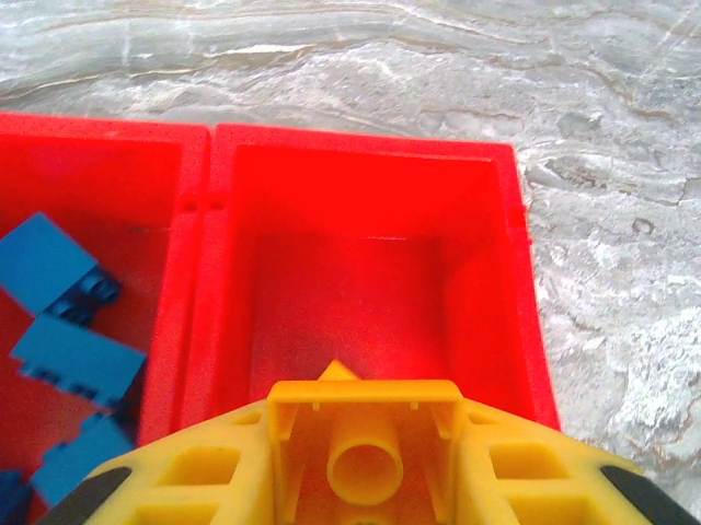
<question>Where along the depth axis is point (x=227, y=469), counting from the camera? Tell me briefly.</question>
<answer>About 0.070 m.</answer>
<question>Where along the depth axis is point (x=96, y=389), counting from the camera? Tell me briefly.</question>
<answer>About 0.167 m.</answer>
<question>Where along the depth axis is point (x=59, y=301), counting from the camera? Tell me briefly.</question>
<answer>About 0.179 m.</answer>
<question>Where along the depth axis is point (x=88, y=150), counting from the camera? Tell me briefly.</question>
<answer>About 0.161 m.</answer>
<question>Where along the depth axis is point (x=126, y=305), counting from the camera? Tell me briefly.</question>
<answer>About 0.210 m.</answer>
